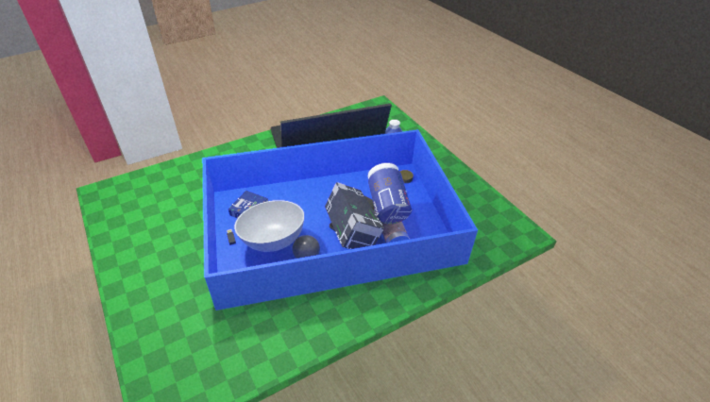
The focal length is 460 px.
| depth of the box at x=352, y=217 | 103.1 centimetres. |
| farthest of the jar at x=389, y=193 and the spot at pixel x=414, y=192 | The spot at pixel x=414, y=192. |
| point-to-point distance the jar at x=389, y=193–the box at x=352, y=217 | 11.4 centimetres. |
| the ball at x=305, y=246 z distance from camera | 106.8 centimetres. |
| sensor-to-spot at pixel x=305, y=248 distance | 106.8 centimetres. |
| depth at the bowl at x=270, y=226 | 114.7 centimetres. |
| the spot at pixel x=409, y=338 range from camera | 176.2 centimetres. |
